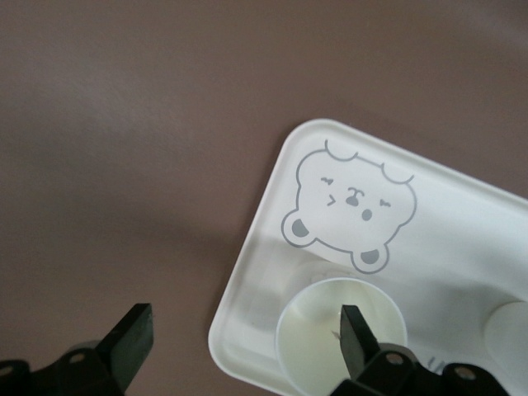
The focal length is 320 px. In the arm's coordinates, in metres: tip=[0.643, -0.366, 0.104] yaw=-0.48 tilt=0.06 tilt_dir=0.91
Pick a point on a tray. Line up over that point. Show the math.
Tray: pixel (462, 232)
Where the gripper would land: (253, 273)
Gap right in the image ≈ 0.175 m
Gap up in the image ≈ 0.031 m
Image right, in the arm's axes = (cos(yaw), sin(yaw)) = (cos(-0.48), sin(-0.48)) = (0.887, -0.462)
Image up, in the arm's axes = (-sin(yaw), cos(yaw)) = (0.462, 0.887)
Move = gap right × image right + gap up × image up = 0.175 × (0.887, -0.462) + 0.031 × (0.462, 0.887) = (0.170, -0.053) m
Target = tip + move = (0.643, -0.366) + (0.170, -0.053) = (0.813, -0.419) m
Length of the move = √(0.170² + (-0.053)²) = 0.178 m
Lined up to begin with (within 0.02 m)? 0.178 ≥ 0.02, so no
